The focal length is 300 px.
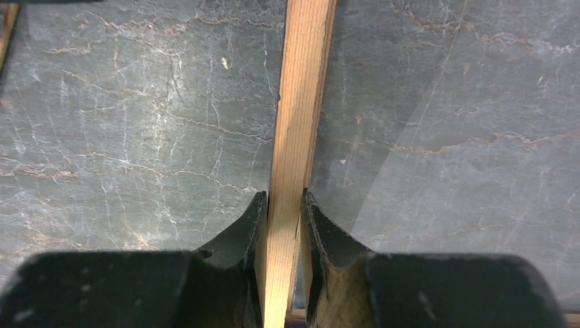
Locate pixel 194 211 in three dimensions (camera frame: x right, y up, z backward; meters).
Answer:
(-0.055, -0.027, -0.173)

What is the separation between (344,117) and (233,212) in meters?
0.08

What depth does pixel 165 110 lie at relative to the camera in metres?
0.15

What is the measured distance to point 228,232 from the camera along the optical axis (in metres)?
0.09

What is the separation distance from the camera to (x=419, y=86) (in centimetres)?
14.8

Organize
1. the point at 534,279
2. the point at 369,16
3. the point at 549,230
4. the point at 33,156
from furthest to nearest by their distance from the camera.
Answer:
the point at 549,230, the point at 33,156, the point at 369,16, the point at 534,279

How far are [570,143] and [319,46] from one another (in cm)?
15.4

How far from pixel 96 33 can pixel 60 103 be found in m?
0.04

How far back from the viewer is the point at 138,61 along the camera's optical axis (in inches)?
5.54

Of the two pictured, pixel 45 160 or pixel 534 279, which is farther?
pixel 45 160

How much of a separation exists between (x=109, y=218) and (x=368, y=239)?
15.7cm

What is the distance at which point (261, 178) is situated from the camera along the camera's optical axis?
0.17m

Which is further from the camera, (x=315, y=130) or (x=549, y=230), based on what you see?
(x=549, y=230)

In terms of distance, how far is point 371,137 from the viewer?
15.8 cm

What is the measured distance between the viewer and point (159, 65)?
142 millimetres

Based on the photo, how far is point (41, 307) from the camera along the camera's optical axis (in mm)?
30

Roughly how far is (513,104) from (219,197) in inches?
6.53

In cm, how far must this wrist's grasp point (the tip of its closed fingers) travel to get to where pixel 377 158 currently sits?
5.6

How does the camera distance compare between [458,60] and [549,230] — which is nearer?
[458,60]

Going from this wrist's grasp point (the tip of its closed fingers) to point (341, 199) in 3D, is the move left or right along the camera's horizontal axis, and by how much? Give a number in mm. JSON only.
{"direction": "right", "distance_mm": 32}

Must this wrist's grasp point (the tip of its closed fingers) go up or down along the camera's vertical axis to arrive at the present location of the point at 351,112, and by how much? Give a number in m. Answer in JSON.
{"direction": "up", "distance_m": 0.044}

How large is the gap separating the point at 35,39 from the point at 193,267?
0.16 meters

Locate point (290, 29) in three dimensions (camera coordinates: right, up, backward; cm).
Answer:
(0.1, 5.3, -11.6)

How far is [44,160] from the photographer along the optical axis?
0.522 feet

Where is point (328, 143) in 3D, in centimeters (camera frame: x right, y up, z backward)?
(2.1, 1.1, -15.9)

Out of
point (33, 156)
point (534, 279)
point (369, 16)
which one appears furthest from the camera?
point (33, 156)

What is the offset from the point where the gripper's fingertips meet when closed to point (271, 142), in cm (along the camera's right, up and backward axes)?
(-0.8, 2.9, -0.9)
